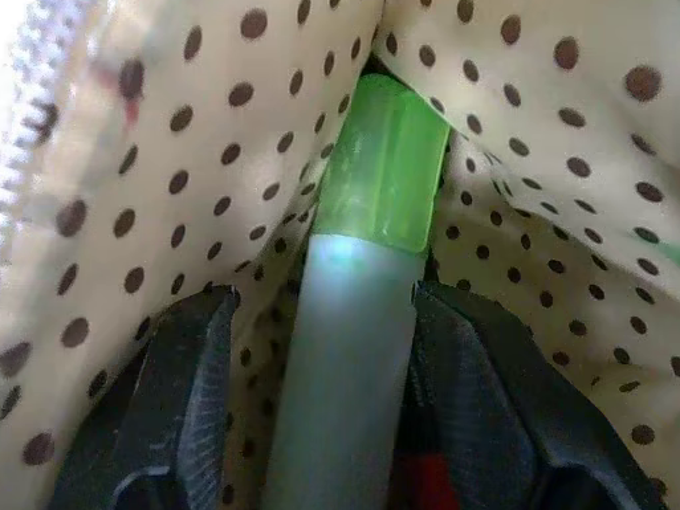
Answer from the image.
The extra depth of the translucent green cap at (383, 166) over pixel (178, 216) is 3.8 centimetres.
Pixel (263, 160) is at a depth of 9.0 centimetres.
Relative to the camera, pixel (587, 306) sits at a depth of 12.5 centimetres.
